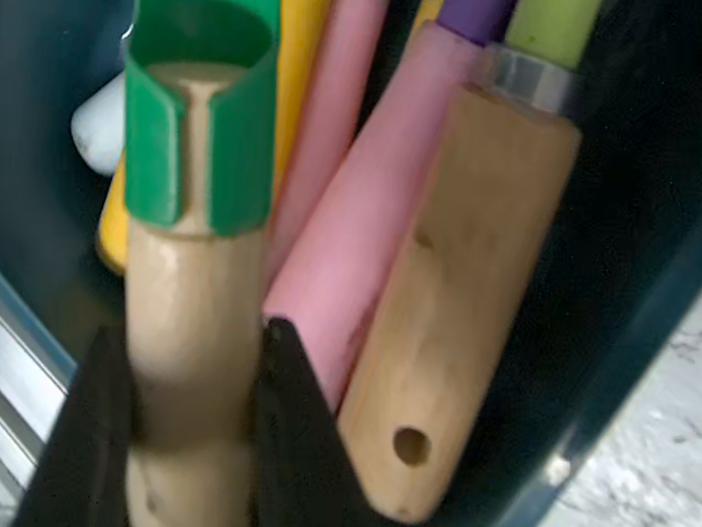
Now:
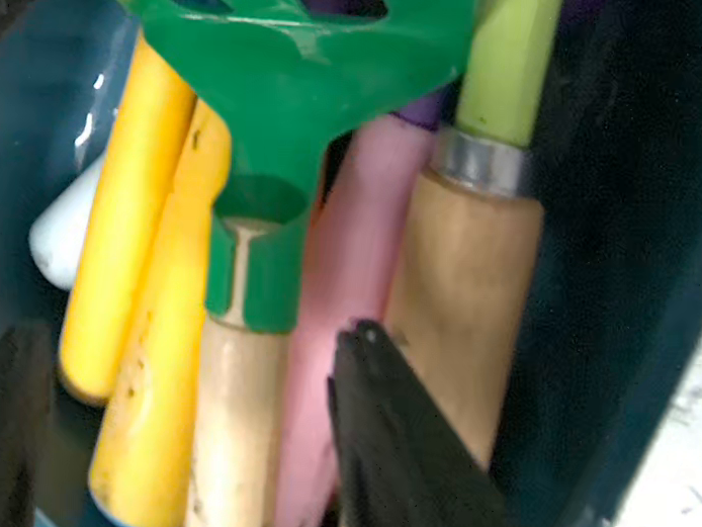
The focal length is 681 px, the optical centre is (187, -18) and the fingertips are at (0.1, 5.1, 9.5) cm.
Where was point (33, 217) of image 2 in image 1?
[76, 104]
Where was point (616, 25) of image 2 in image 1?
out of view
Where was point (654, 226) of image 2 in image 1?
[681, 172]
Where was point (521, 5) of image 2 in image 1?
out of view
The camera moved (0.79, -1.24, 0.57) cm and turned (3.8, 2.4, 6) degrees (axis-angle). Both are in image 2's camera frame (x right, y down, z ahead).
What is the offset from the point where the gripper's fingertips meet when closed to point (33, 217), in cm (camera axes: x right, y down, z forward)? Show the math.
In image 1: (76, 104)
Lens distortion: small, but non-square pixels can throw off triangulation
Depth ~ 21.0 cm
Right of the camera ~ -4.7 cm
Down from the camera ~ 6.8 cm
From the fingertips = (right, down, depth) - fingertips = (-4.7, 6.8, 21.0) - (0.1, 5.1, 9.5) = (-4.8, 1.7, 11.5) cm
Is that point where the fingertips would close? no
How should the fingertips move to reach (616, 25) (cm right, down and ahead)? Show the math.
In image 1: out of view, so can't triangulate
Depth ~ 16.1 cm
Right of the camera = (x - centre x) * depth / focal length = (616 - 187) * 16.1 / 681 = 10.1 cm
Down from the camera = (y - centre y) * depth / focal length = (25 - (-18)) * 16.1 / 681 = 1.0 cm
From the fingertips = (right, down, depth) - fingertips = (10.1, 1.0, 16.1) - (0.1, 5.1, 9.5) = (10.0, -4.1, 6.6) cm
Is that point where the fingertips would close? no
